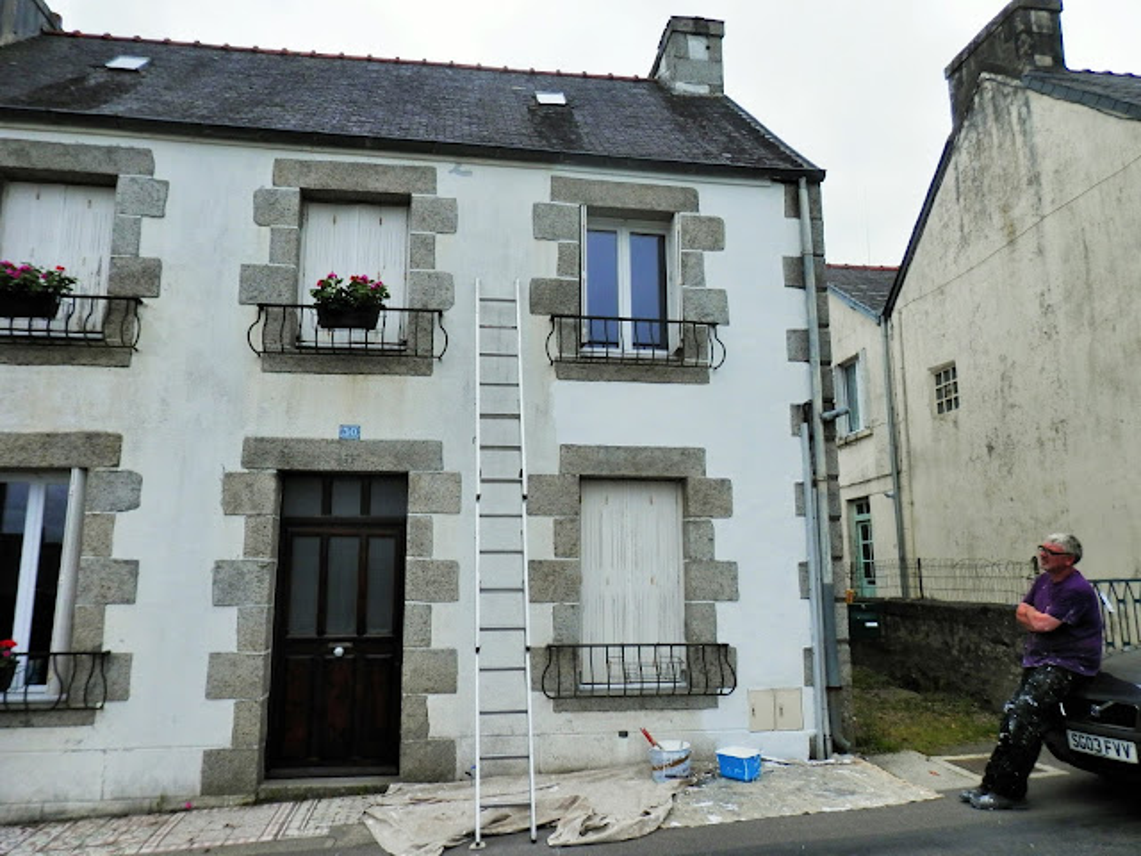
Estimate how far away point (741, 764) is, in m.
6.10
